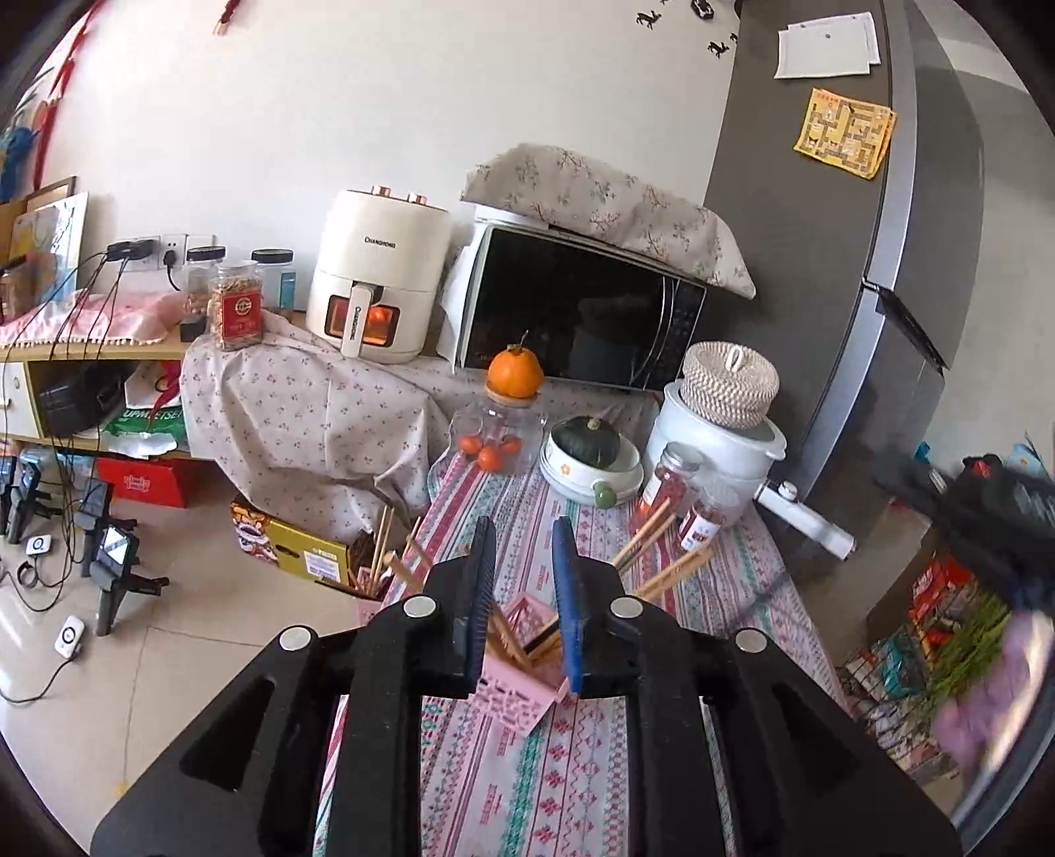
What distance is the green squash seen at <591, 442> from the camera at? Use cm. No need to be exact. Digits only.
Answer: 62
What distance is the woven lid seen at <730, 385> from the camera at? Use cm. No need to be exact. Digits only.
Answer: 54
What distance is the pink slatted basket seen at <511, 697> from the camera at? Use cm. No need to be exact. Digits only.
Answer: 27
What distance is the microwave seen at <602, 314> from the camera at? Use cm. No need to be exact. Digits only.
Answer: 71
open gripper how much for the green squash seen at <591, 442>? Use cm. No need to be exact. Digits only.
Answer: 10
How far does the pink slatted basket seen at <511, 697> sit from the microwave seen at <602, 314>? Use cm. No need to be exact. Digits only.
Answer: 62
